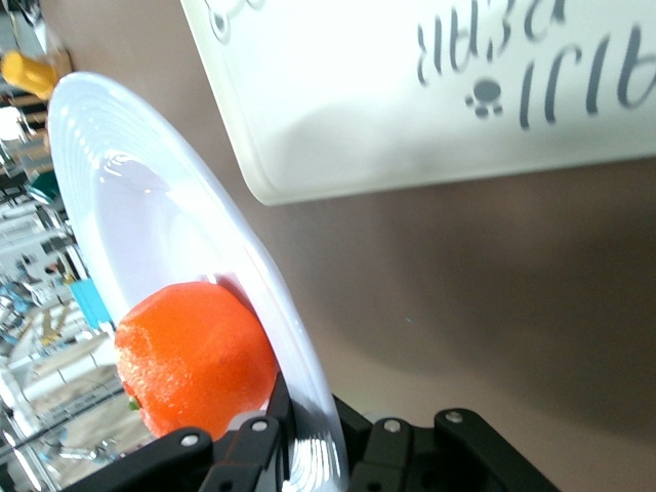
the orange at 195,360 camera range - 151 mm
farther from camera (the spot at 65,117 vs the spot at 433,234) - The spot at 433,234
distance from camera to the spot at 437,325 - 293 mm
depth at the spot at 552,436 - 252 mm
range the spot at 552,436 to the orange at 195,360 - 232 mm
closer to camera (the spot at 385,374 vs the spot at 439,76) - The spot at 439,76
